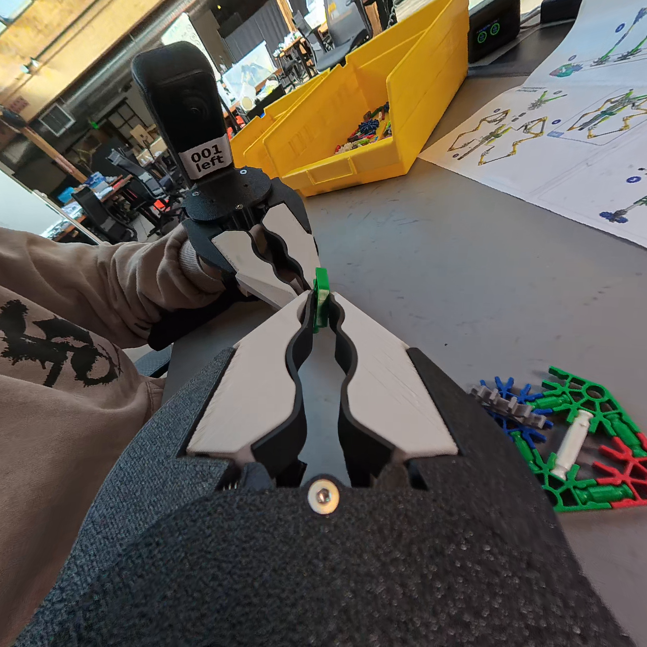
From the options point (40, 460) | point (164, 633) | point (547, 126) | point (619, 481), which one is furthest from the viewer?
point (547, 126)

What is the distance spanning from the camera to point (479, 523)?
1.92 inches

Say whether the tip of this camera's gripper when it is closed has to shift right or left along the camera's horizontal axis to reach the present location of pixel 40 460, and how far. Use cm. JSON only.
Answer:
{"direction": "left", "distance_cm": 20.8}

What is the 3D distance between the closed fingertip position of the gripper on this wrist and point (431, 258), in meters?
0.134

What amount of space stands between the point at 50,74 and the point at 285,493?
26.531 feet

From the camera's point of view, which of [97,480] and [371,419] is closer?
[371,419]

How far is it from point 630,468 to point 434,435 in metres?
0.106

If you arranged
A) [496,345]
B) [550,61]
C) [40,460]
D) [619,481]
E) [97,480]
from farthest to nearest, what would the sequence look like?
[550,61] → [97,480] → [40,460] → [496,345] → [619,481]

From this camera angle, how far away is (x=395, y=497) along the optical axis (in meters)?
0.052

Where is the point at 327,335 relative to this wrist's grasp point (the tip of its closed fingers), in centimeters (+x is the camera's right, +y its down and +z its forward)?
(0.3, 2.5, 9.0)

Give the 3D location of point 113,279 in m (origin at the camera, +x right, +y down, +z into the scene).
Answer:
(-0.263, -0.056, 0.340)

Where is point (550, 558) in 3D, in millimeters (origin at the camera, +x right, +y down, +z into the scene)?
(40, 41, 47)

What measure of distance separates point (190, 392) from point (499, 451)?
82 millimetres

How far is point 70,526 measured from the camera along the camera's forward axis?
7.90 inches

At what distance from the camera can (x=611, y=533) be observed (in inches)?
4.09

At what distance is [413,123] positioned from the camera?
324 millimetres

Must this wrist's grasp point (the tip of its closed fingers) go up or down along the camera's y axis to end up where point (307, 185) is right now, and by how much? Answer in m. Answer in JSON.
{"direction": "up", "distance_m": 0.198}

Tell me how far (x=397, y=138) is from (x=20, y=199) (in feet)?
10.539

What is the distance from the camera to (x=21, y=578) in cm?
16.7

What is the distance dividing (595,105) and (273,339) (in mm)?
362

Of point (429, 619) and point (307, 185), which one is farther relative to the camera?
point (307, 185)

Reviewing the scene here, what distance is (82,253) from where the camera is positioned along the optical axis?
340 millimetres

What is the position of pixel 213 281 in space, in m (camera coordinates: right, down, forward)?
(-0.130, -0.049, 0.321)

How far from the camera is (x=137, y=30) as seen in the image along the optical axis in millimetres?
4990

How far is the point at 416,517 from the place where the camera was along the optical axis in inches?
1.93

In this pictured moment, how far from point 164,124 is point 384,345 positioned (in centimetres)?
19.7

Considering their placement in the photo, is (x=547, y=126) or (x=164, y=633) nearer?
(x=164, y=633)
